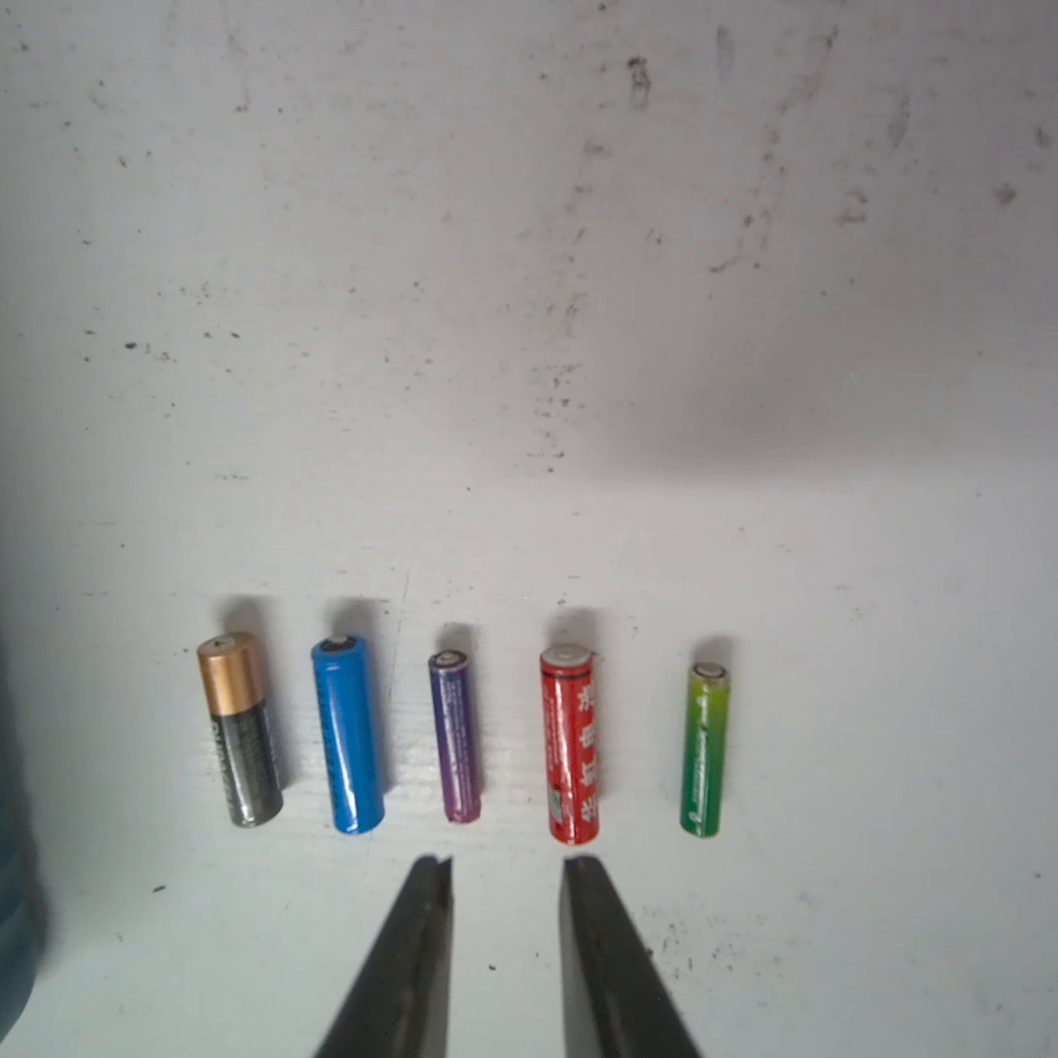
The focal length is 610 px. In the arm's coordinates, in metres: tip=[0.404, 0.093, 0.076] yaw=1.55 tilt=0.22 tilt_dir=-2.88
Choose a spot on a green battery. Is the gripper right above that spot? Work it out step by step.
Green battery: at (705, 714)
Spot straight below the gripper: (510, 682)
Error right in the image ≈ 0.049 m
Error up in the image ≈ -0.003 m
Image right, in the arm's axes = (cos(yaw), sin(yaw)) = (cos(1.55), sin(1.55)) = (0.021, 1.000)
Image up, in the arm's axes = (-sin(yaw), cos(yaw)) = (-1.000, 0.021)
Move = error right × image right + error up × image up = 0.049 × (0.021, 1.000) + (-0.003) × (-1.000, 0.021) = (0.004, 0.049) m
Goal = tip + move = (0.404, 0.093) + (0.004, 0.049) = (0.408, 0.142) m
Distance to move = √(0.004² + 0.049²) = 0.049 m
Lined up (within 0.02 m)? 0.049 ≥ 0.02, so no
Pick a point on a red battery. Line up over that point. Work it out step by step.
Red battery: at (566, 665)
Spot straight below the gripper: (510, 682)
Error right in the image ≈ 0.014 m
Error up in the image ≈ 0.010 m
Image right, in the arm's axes = (cos(yaw), sin(yaw)) = (cos(1.55), sin(1.55)) = (0.021, 1.000)
Image up, in the arm's axes = (-sin(yaw), cos(yaw)) = (-1.000, 0.021)
Move = error right × image right + error up × image up = 0.014 × (0.021, 1.000) + 0.010 × (-1.000, 0.021) = (-0.010, 0.014) m
Goal = tip + move = (0.404, 0.093) + (-0.010, 0.014) = (0.394, 0.107) m
Distance to move = √((-0.010)² + 0.014²) = 0.017 m
Already lined up (within 0.02 m)? 0.017 < 0.02, so yes
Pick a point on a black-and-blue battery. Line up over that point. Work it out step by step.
Black-and-blue battery: at (341, 653)
Spot straight below the gripper: (510, 682)
Error right in the image ≈ -0.041 m
Error up in the image ≈ 0.011 m
Image right, in the arm's axes = (cos(yaw), sin(yaw)) = (cos(1.55), sin(1.55)) = (0.021, 1.000)
Image up, in the arm's axes = (-sin(yaw), cos(yaw)) = (-1.000, 0.021)
Move = error right × image right + error up × image up = -0.041 × (0.021, 1.000) + 0.011 × (-1.000, 0.021) = (-0.012, -0.041) m
Goal = tip + move = (0.404, 0.093) + (-0.012, -0.041) = (0.392, 0.052) m
Distance to move = √((-0.012)² + (-0.041)²) = 0.043 m
Already lined up (within 0.02 m)? 0.043 ≥ 0.02, so no
